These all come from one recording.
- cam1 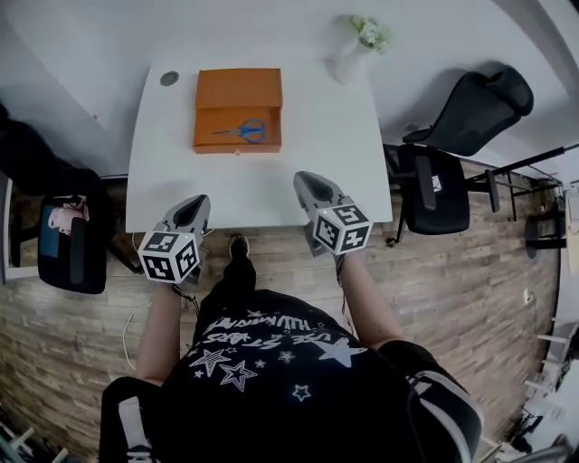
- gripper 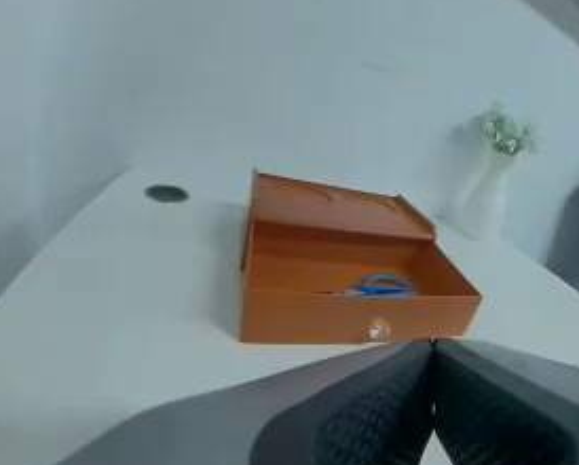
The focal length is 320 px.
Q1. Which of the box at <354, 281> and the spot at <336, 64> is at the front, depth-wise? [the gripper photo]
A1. the box at <354, 281>

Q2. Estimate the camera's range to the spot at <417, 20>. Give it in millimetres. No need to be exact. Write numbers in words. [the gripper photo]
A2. five hundred fifty-seven millimetres

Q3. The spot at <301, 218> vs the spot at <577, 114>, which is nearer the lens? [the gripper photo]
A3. the spot at <301, 218>

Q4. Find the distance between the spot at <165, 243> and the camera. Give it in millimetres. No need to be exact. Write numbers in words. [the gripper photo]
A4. four hundred sixty-eight millimetres

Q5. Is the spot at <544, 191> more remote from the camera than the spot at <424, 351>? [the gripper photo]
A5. yep

